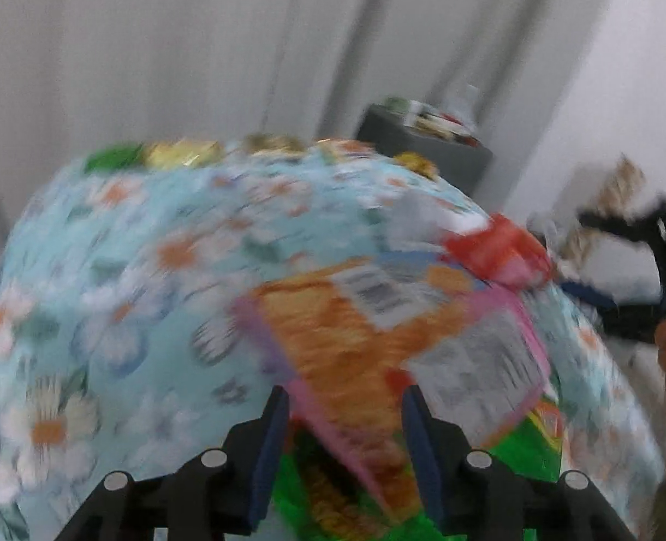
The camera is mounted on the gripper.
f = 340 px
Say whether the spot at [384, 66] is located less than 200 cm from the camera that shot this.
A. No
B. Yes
B
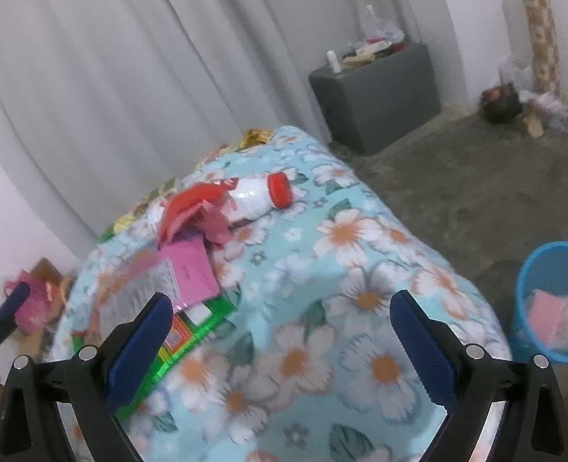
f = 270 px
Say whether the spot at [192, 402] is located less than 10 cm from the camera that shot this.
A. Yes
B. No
B
